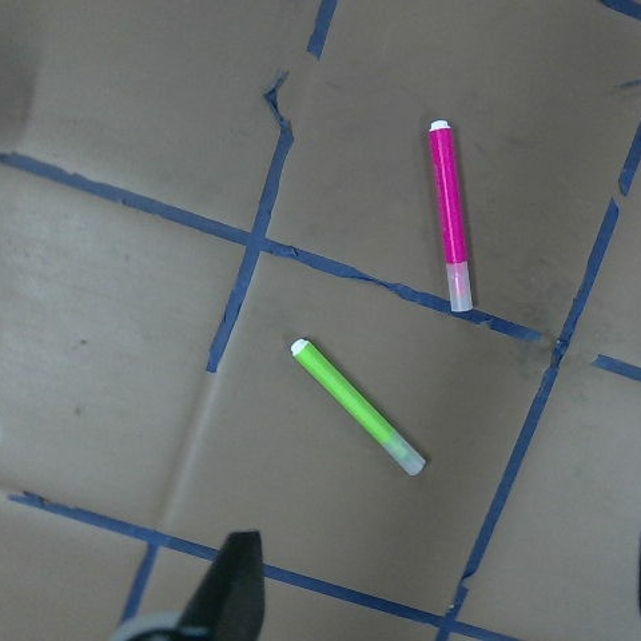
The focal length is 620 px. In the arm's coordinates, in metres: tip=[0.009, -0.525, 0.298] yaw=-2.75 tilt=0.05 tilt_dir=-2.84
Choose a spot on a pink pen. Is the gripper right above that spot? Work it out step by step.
Pink pen: pixel (440, 132)
Where the gripper would land: (398, 360)
Gap right in the picture ≈ 0.031 m
Gap up in the picture ≈ 0.161 m
Picture right, in the arm's axes = (cos(yaw), sin(yaw)) = (cos(-2.75), sin(-2.75)) = (-0.924, -0.382)
Picture up, in the arm's axes = (-sin(yaw), cos(yaw)) = (0.382, -0.924)
Move = gap right * picture right + gap up * picture up = 0.031 * (-0.924, -0.382) + 0.161 * (0.382, -0.924) = (0.033, -0.161) m
Goal = tip + move = (0.009, -0.525) + (0.033, -0.161) = (0.042, -0.686) m
Length of the move = sqrt(0.033^2 + (-0.161)^2) = 0.164 m
Lined up (within 0.02 m)? 0.164 >= 0.02, so no
